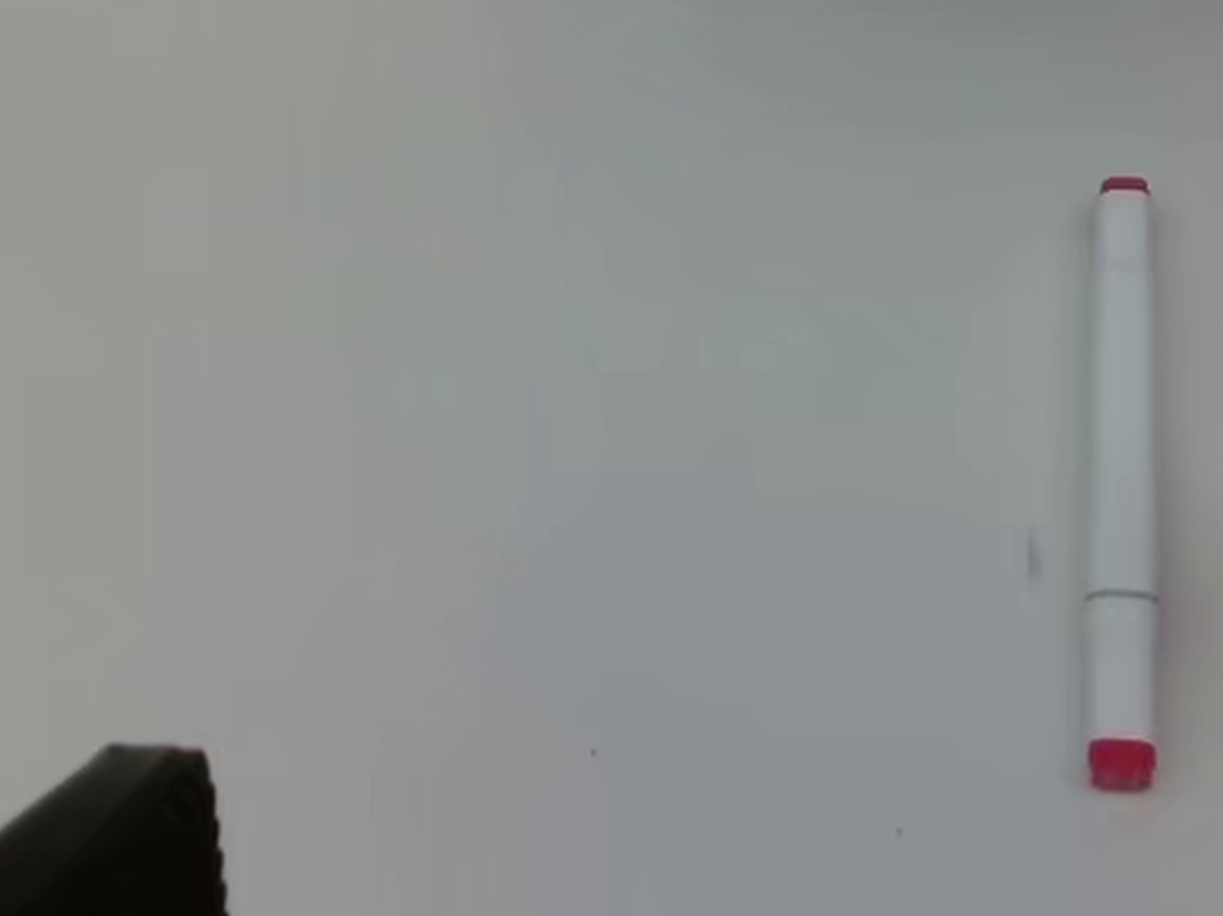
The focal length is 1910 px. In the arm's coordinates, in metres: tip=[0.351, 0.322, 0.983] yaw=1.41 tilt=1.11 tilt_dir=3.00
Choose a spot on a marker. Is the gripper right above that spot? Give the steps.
Marker: at (1126, 481)
Where the gripper would land: below the image
Error right in the image ~ 0.067 m
Error up in the image ~ 0.182 m
Image right, in the arm's axes = (cos(yaw), sin(yaw)) = (cos(1.41), sin(1.41)) = (0.160, 0.987)
Image up, in the arm's axes = (-sin(yaw), cos(yaw)) = (-0.987, 0.160)
Move = error right * image right + error up * image up = 0.067 * (0.160, 0.987) + 0.182 * (-0.987, 0.160) = (-0.169, 0.095) m
Target = tip + move = (0.351, 0.322) + (-0.169, 0.095) = (0.182, 0.417) m
Length of the move = sqrt((-0.169)**2 + 0.095**2) = 0.194 m
Lined up (within 0.02 m)? 0.194 >= 0.02, so no
